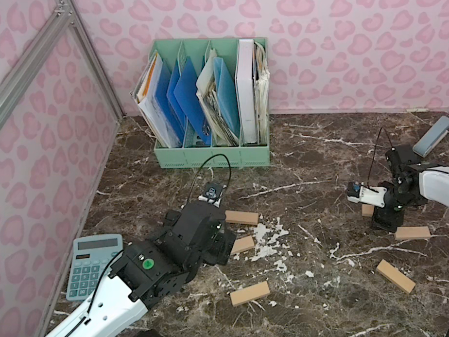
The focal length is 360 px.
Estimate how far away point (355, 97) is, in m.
1.235
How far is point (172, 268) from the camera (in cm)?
50.7
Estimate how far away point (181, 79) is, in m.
1.016
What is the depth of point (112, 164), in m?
1.112
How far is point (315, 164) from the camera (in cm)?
110.2
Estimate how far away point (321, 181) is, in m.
1.061
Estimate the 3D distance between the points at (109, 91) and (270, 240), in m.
0.703
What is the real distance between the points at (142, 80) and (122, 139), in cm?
30.9
